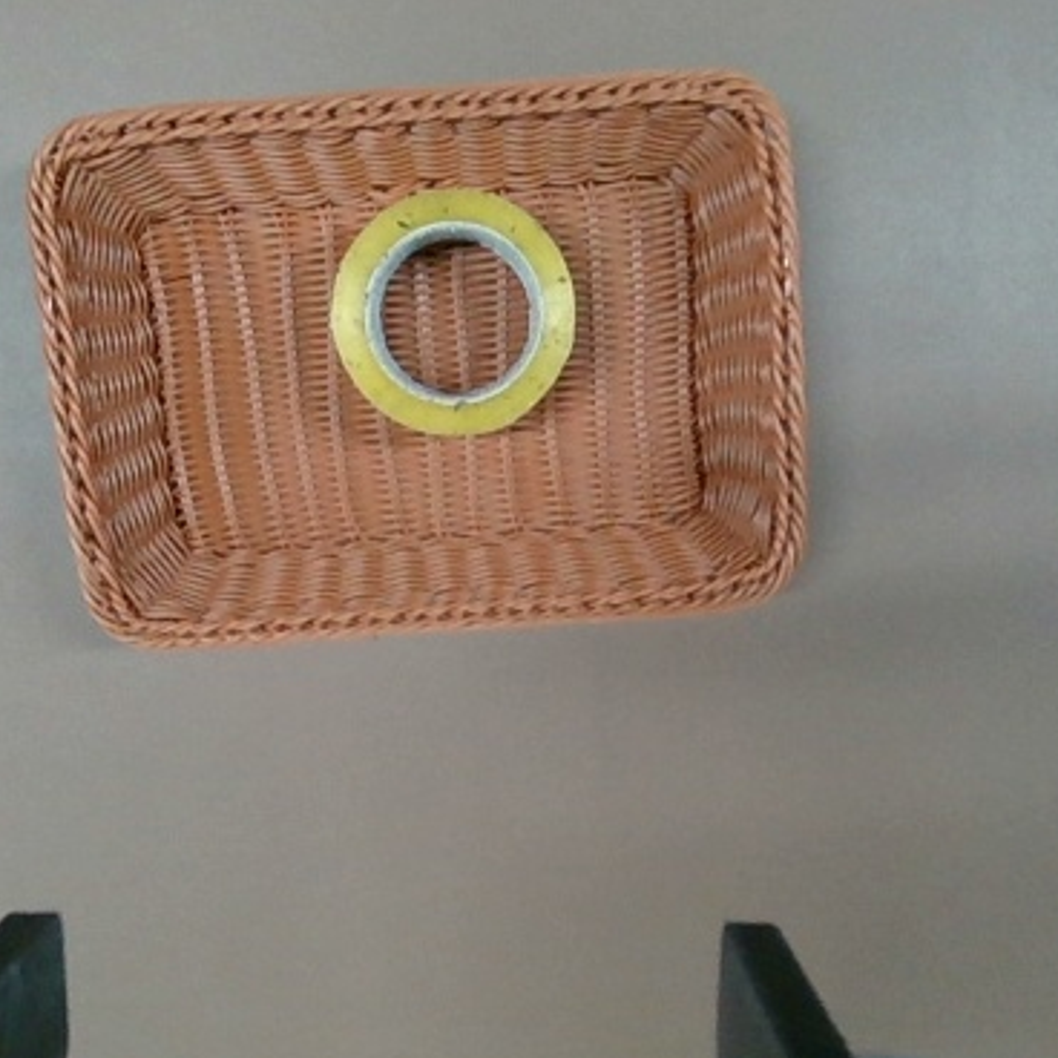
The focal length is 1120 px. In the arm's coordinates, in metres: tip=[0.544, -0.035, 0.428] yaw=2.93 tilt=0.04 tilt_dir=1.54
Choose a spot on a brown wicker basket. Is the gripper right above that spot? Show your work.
Brown wicker basket: at (418, 582)
Spot straight below the gripper: (441, 589)
Error right in the picture ≈ -0.012 m
Error up in the picture ≈ 0.003 m
Picture right, in the arm's axes = (cos(yaw), sin(yaw)) = (cos(2.93), sin(2.93)) = (-0.978, 0.210)
Picture up, in the arm's axes = (-sin(yaw), cos(yaw)) = (-0.210, -0.978)
Move = error right × picture right + error up × picture up = -0.012 × (-0.978, 0.210) + 0.003 × (-0.210, -0.978) = (0.011, -0.005) m
Target = tip + move = (0.544, -0.035) + (0.011, -0.005) = (0.555, -0.040) m
Length of the move = √(0.011² + (-0.005)²) = 0.012 m
Lined up (within 0.02 m)? 0.012 < 0.02, so yes
